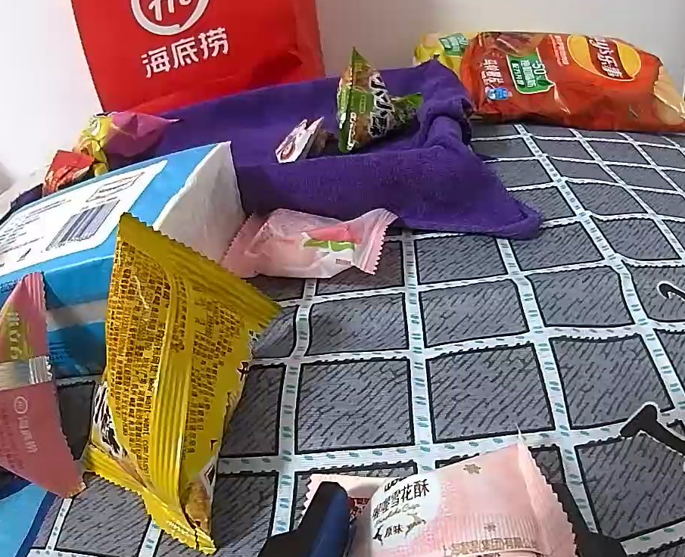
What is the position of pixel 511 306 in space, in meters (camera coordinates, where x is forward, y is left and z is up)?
(0.163, -0.062, -0.009)

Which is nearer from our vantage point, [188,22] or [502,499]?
[502,499]

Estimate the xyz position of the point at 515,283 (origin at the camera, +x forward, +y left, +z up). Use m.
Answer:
(0.173, -0.067, -0.001)

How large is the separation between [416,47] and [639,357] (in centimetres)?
42.7

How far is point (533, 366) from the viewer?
140 millimetres

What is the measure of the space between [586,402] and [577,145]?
0.734 feet

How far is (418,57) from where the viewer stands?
44.0cm

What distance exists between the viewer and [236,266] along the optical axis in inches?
7.61

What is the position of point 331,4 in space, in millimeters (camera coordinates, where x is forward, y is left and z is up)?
(471, 29, 317)

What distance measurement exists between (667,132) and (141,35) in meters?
0.48

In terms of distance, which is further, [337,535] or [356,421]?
[356,421]

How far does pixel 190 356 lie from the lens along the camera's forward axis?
0.405ft

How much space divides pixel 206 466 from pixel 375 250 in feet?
0.33

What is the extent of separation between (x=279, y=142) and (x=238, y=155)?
3.3cm

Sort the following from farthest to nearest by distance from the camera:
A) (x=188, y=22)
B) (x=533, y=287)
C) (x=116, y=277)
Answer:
(x=188, y=22) → (x=533, y=287) → (x=116, y=277)

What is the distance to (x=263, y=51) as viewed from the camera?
399mm

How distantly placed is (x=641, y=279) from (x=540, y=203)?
72 millimetres

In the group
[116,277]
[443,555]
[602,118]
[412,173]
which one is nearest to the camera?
[443,555]

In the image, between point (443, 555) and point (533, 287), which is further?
point (533, 287)

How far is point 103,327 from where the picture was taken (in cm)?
16.1

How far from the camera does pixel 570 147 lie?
280mm

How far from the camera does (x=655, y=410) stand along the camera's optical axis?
11.4 centimetres

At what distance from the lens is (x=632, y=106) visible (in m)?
0.29
